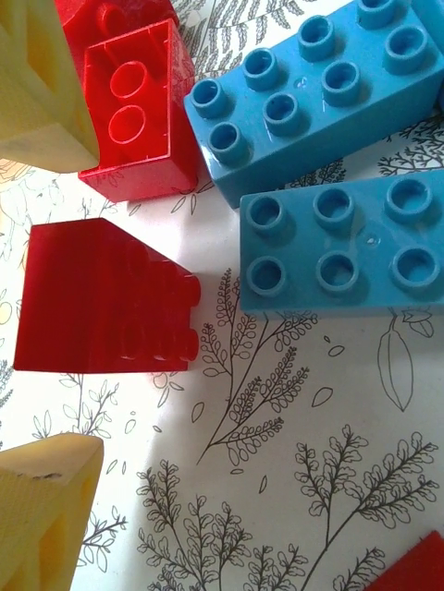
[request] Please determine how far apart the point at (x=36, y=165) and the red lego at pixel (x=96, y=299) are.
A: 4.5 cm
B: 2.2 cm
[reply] A
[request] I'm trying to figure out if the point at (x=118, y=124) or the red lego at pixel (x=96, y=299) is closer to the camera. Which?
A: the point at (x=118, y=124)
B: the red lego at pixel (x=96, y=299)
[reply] B
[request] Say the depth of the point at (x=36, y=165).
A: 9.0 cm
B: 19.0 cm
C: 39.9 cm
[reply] A
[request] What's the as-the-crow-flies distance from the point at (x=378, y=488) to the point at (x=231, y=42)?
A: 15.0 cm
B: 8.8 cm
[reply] A
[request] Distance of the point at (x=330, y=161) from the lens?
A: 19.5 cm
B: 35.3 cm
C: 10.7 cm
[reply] C
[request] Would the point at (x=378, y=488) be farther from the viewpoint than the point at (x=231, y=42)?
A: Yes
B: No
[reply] B
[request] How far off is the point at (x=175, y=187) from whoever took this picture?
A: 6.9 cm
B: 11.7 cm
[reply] B
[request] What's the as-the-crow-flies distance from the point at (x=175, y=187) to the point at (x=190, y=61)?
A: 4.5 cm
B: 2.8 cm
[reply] A
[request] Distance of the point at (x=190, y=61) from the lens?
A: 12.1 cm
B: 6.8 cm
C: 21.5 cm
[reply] A
